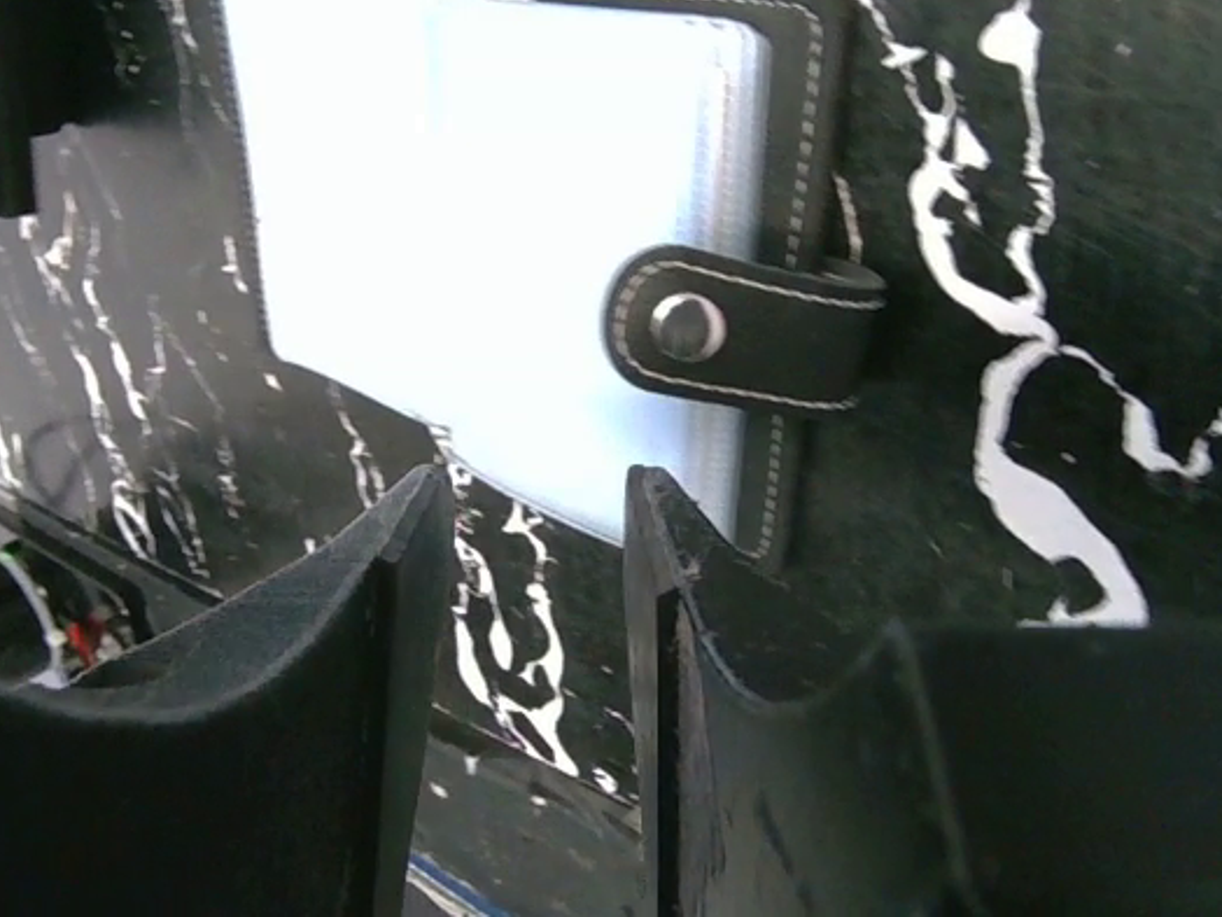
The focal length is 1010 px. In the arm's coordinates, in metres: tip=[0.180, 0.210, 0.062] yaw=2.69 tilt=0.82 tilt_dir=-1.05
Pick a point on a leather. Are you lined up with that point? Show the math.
Leather: pixel (784, 362)
Spot straight below the gripper: (694, 390)
Offset right in the picture ≈ 0.024 m
Offset up in the picture ≈ 0.017 m
Picture right, in the arm's axes = (cos(yaw), sin(yaw)) = (cos(2.69), sin(2.69)) = (-0.900, 0.436)
Picture up, in the arm's axes = (-sin(yaw), cos(yaw)) = (-0.436, -0.900)
Move = offset right * picture right + offset up * picture up = 0.024 * (-0.900, 0.436) + 0.017 * (-0.436, -0.900) = (-0.029, -0.005) m
Goal = tip + move = (0.180, 0.210) + (-0.029, -0.005) = (0.151, 0.205) m
Length of the move = sqrt((-0.029)^2 + (-0.005)^2) = 0.029 m
Lined up (within 0.02 m)? 0.029 >= 0.02, so no
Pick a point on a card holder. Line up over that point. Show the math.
Card holder: pixel (745, 229)
Spot straight below the gripper: (694, 390)
Offset right in the picture ≈ 0.008 m
Offset up in the picture ≈ 0.030 m
Picture right, in the arm's axes = (cos(yaw), sin(yaw)) = (cos(2.69), sin(2.69)) = (-0.900, 0.436)
Picture up, in the arm's axes = (-sin(yaw), cos(yaw)) = (-0.436, -0.900)
Move = offset right * picture right + offset up * picture up = 0.008 * (-0.900, 0.436) + 0.030 * (-0.436, -0.900) = (-0.020, -0.024) m
Goal = tip + move = (0.180, 0.210) + (-0.020, -0.024) = (0.160, 0.186) m
Length of the move = sqrt((-0.020)^2 + (-0.024)^2) = 0.031 m
Already lined up (within 0.02 m)? 0.031 >= 0.02, so no
